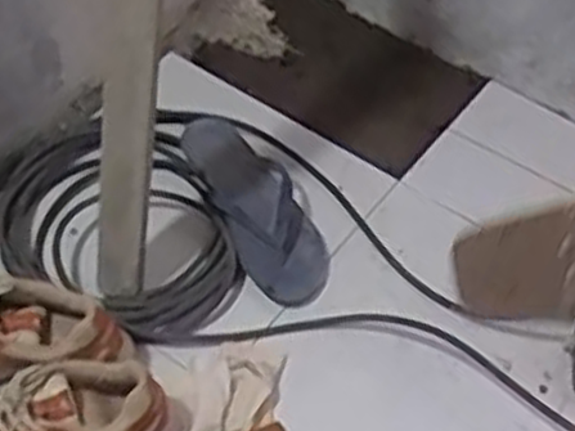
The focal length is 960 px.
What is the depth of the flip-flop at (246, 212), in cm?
123.2
